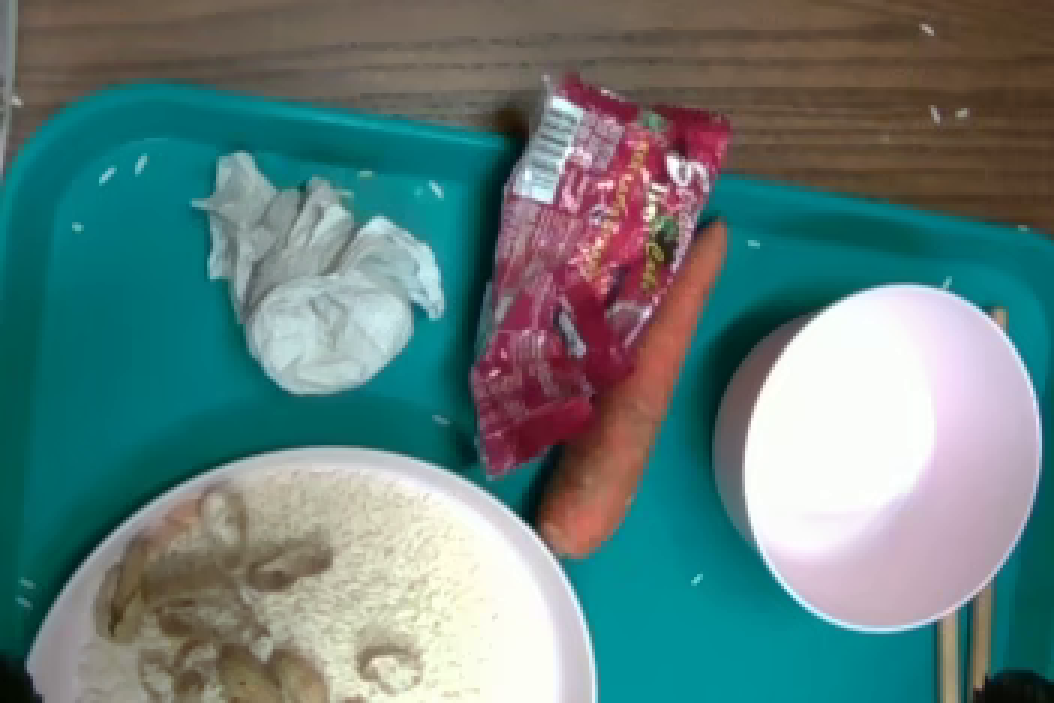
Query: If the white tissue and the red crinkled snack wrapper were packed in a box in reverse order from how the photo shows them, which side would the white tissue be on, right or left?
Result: right
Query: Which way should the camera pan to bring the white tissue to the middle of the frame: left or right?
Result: left
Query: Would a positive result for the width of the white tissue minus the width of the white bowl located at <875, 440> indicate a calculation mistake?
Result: yes
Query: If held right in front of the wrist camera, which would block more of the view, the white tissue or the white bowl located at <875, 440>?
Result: the white bowl
